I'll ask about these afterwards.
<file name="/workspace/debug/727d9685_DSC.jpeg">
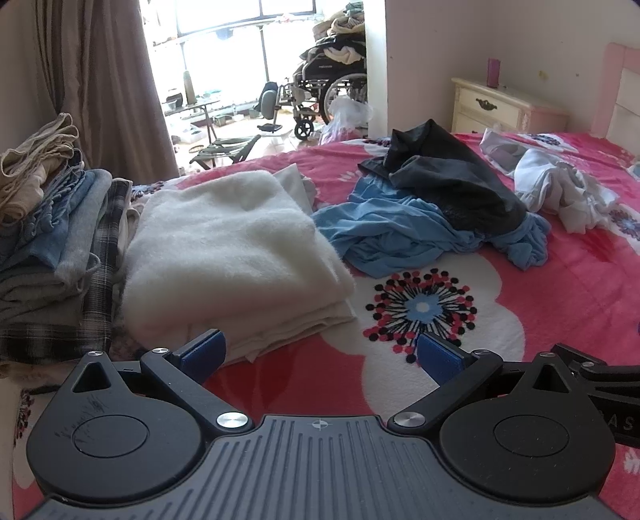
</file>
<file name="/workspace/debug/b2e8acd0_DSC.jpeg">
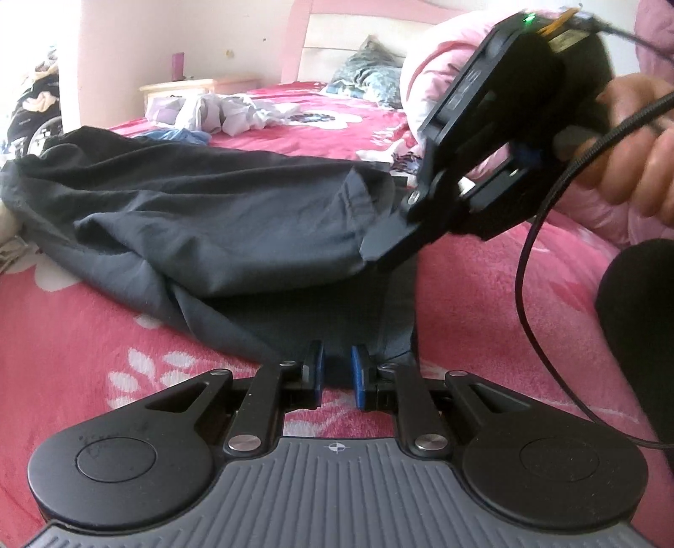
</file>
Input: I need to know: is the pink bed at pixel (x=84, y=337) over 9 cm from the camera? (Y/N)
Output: Y
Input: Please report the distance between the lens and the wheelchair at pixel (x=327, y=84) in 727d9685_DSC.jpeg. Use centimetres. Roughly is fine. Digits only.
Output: 167
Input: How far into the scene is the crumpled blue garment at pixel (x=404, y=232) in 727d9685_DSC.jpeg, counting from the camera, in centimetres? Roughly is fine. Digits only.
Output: 36
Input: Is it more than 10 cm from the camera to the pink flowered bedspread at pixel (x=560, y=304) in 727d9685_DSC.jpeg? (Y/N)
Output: Y
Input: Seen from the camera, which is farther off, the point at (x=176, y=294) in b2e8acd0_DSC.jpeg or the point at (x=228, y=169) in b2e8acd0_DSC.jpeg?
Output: point at (x=228, y=169) in b2e8acd0_DSC.jpeg
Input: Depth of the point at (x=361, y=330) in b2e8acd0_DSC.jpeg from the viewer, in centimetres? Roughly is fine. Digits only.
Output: 17
